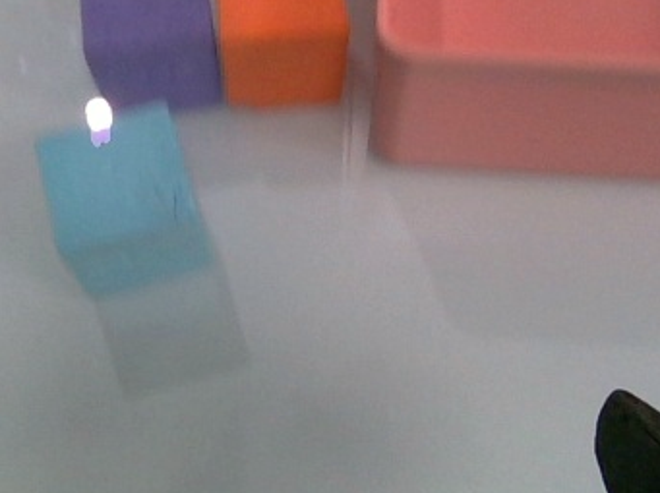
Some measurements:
depth reading for the point at (403, 202)	0.383 m
depth of the point at (304, 205)	0.379 m
distance camera to the point at (314, 368)	0.350 m
the point at (88, 49) camera distance	0.342 m
the point at (480, 250) observed depth	0.377 m
the point at (314, 368) distance from the point at (403, 202)	0.093 m
